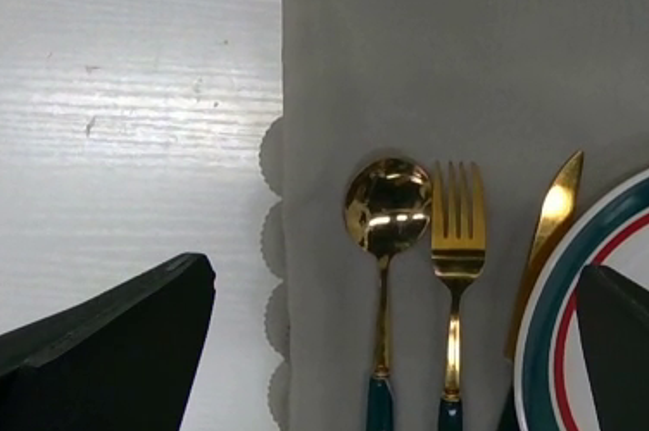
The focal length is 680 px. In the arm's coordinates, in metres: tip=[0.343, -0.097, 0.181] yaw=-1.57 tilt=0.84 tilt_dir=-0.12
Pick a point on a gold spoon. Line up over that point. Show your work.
Gold spoon: pixel (389, 197)
Going straight down, the gripper lands at: (358, 221)
Gap right in the image: about 0.013 m
Gap up in the image: about 0.011 m
Image right, in the arm's axes = (cos(yaw), sin(yaw)) = (cos(-1.57), sin(-1.57)) = (0.001, -1.000)
Image up, in the arm's axes = (-sin(yaw), cos(yaw)) = (1.000, 0.001)
Move = gap right * image right + gap up * image up = 0.013 * (0.001, -1.000) + 0.011 * (1.000, 0.001) = (0.011, -0.013) m
New position = tip + move = (0.343, -0.097) + (0.011, -0.013) = (0.354, -0.110) m
Length of the move = sqrt(0.011^2 + (-0.013)^2) = 0.017 m
Lined up before the move (within 0.02 m)? 0.017 < 0.02, so yes
